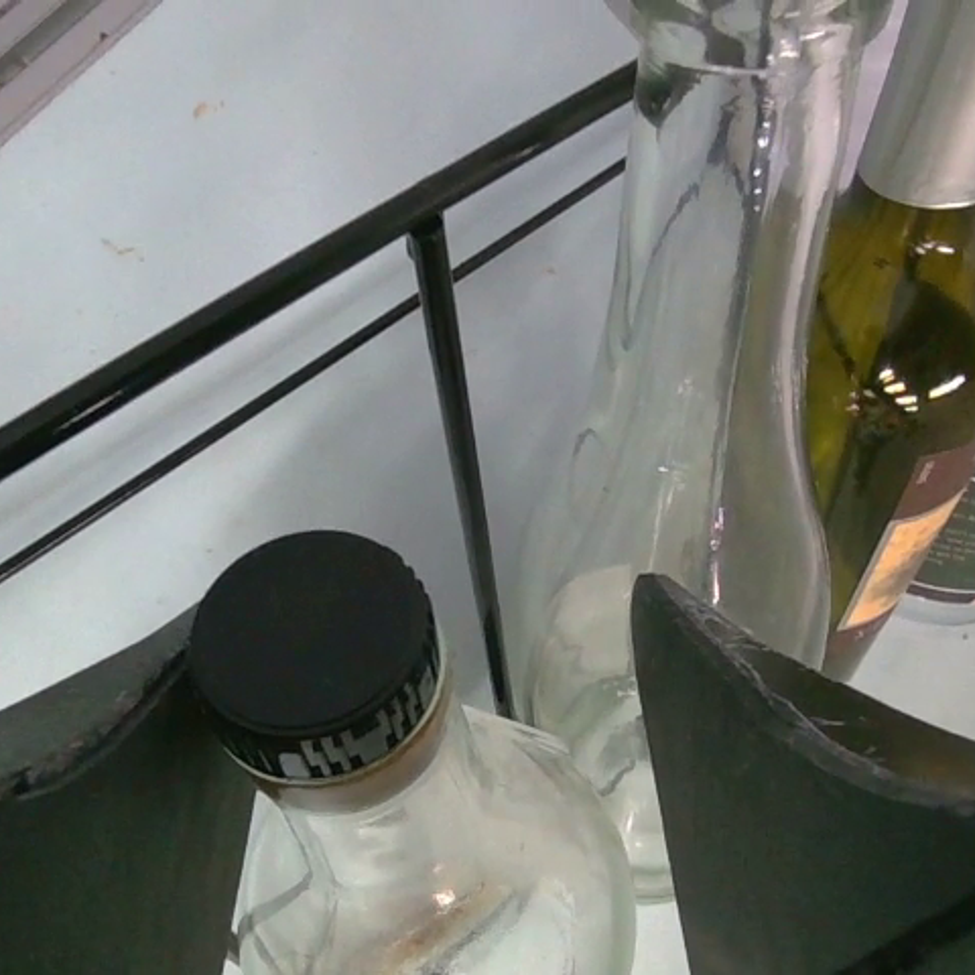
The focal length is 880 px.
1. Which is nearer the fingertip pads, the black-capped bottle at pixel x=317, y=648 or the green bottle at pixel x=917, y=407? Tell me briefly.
Nearer: the black-capped bottle
